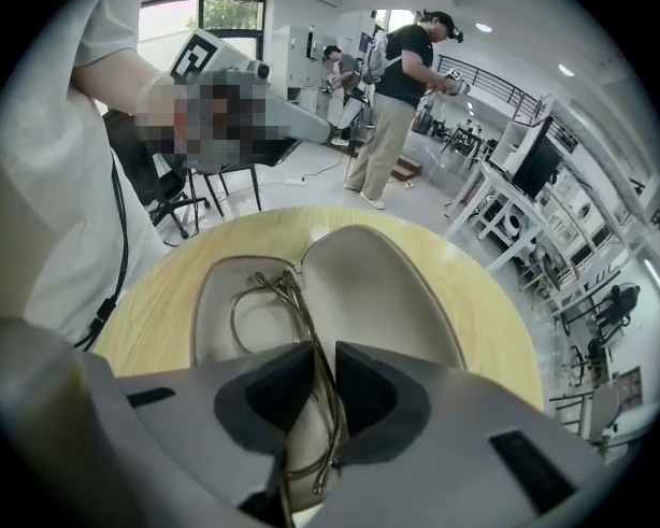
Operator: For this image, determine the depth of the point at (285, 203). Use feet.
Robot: Roughly 4.7 feet from the viewpoint.
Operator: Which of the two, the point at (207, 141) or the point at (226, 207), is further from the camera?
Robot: The point at (226, 207) is more distant.
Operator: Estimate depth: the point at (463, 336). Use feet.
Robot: I'd say 0.5 feet.
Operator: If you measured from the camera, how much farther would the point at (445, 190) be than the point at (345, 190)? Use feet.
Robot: by 1.4 feet
